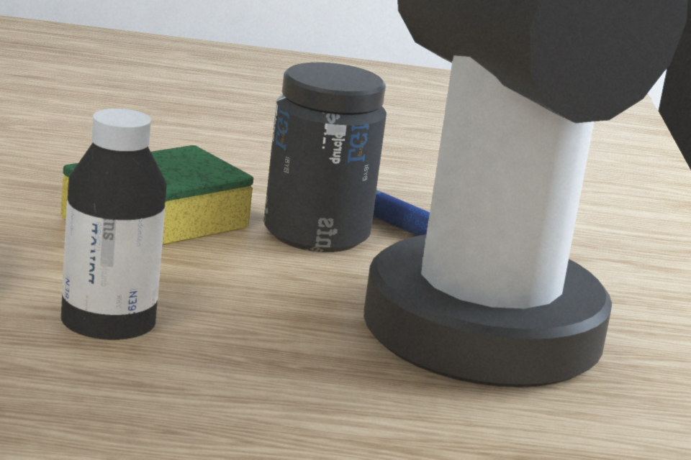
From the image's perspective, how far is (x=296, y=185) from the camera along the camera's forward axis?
95.8cm

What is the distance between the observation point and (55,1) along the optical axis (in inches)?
54.87

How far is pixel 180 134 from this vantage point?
1156 millimetres

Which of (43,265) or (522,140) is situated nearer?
(522,140)

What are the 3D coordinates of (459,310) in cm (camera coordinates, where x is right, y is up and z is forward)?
(6.1, -4.3, 83.5)

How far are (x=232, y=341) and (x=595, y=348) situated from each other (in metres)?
0.199

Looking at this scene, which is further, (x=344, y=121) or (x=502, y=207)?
(x=344, y=121)

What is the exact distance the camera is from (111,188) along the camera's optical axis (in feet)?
2.628

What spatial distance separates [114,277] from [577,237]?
1.201 ft

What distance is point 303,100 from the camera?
3.093ft

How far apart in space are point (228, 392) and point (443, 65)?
0.674m

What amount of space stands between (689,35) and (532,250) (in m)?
2.886

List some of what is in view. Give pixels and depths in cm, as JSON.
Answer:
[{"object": "bottle", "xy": [114, 231], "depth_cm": 80.7}]

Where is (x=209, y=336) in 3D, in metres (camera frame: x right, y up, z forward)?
(-0.074, -0.058, 0.849)

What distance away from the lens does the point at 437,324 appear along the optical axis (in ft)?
2.709

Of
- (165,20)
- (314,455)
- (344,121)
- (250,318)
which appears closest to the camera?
(314,455)

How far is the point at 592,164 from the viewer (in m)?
1.203

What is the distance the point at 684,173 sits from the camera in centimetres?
121.0
